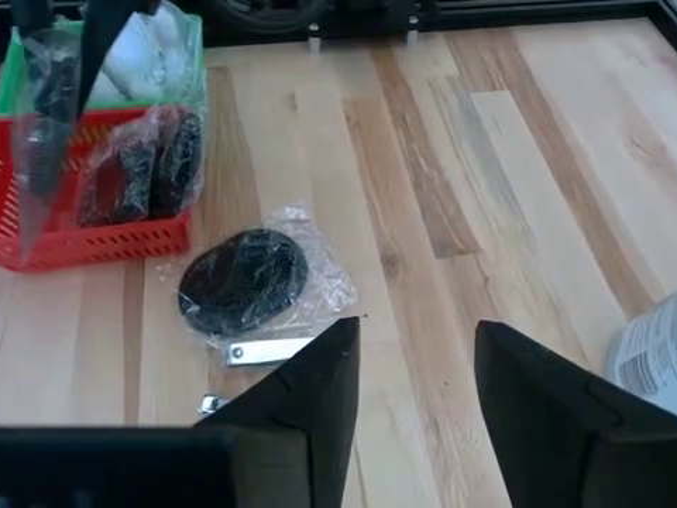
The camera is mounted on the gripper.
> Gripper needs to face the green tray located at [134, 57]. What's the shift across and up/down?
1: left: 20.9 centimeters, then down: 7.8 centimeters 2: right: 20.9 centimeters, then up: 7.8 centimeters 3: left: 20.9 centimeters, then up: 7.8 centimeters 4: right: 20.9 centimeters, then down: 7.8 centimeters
3
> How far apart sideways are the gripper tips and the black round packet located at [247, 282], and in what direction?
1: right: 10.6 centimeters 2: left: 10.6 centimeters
2
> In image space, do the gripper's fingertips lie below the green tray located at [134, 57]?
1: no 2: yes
2
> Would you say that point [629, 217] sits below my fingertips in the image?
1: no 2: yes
1
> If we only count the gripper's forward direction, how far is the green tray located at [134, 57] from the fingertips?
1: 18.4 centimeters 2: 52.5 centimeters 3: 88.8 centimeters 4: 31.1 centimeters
4
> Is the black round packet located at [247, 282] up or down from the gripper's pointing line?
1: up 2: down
2
